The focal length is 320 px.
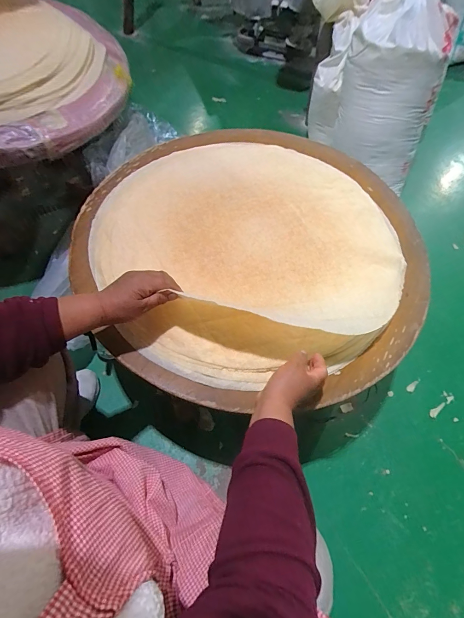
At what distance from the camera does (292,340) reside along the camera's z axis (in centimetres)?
57.2

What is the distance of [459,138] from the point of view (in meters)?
1.54

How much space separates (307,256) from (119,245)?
391 millimetres

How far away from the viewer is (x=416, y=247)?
2.429 feet

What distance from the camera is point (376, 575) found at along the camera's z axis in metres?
0.71

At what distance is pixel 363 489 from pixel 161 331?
0.64 metres

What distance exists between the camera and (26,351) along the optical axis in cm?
42.3

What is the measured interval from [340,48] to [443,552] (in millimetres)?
1532

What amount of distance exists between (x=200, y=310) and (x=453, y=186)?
139.3cm

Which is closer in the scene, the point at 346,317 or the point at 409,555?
the point at 346,317

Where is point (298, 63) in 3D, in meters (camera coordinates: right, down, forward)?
(0.354, -1.308, 1.707)

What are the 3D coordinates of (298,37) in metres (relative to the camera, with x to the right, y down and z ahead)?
(0.328, -1.342, 1.585)

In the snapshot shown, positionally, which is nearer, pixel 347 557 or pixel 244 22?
pixel 347 557

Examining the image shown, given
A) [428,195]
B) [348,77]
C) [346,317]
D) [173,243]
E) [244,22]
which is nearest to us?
[346,317]

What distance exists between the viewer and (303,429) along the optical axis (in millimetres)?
830

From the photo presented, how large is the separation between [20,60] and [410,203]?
4.535 ft

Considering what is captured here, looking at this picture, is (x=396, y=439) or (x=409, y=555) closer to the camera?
(x=409, y=555)

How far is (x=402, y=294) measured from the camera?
0.65 meters

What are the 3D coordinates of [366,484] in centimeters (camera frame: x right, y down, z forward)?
(33.2, 43.3, 79.2)

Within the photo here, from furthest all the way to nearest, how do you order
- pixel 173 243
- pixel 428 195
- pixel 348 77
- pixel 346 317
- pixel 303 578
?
pixel 428 195 > pixel 348 77 > pixel 173 243 > pixel 346 317 > pixel 303 578

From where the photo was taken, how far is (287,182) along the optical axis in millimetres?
776

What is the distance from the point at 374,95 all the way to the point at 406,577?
1324 millimetres

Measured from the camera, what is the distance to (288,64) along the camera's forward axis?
174.4 centimetres
